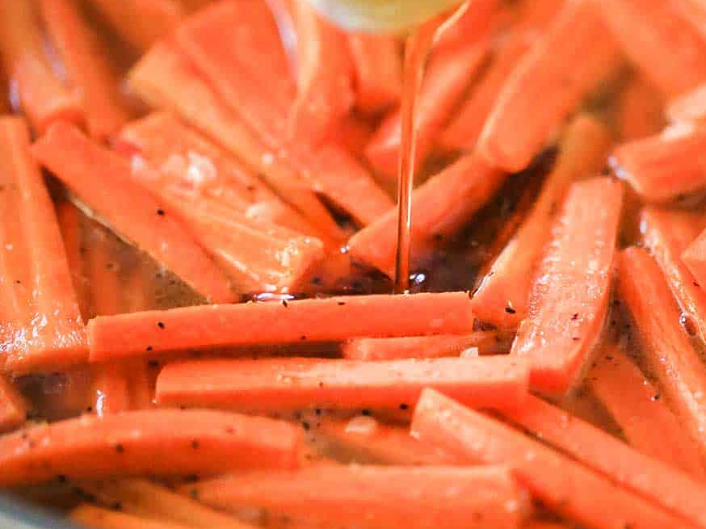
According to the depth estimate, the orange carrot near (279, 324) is 37.9 cm from the camera.
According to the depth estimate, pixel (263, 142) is 43.5 cm from the camera.
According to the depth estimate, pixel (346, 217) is 41.9 cm from the camera.
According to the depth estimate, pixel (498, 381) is 35.9 cm from the camera.
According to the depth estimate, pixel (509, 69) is 45.5 cm from the camera.
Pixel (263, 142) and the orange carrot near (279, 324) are 6.7 cm apart.
